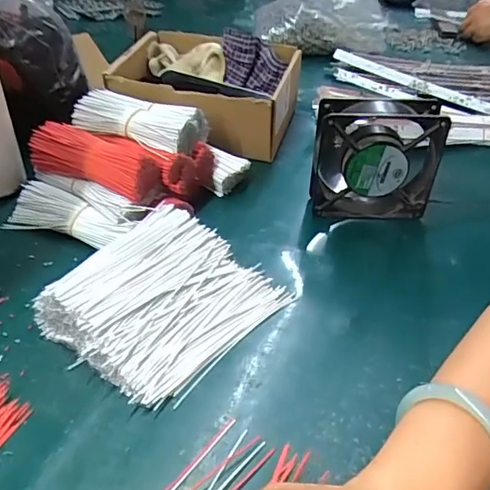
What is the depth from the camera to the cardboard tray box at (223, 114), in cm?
65.1
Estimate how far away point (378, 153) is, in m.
0.485
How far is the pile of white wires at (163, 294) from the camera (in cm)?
41.1
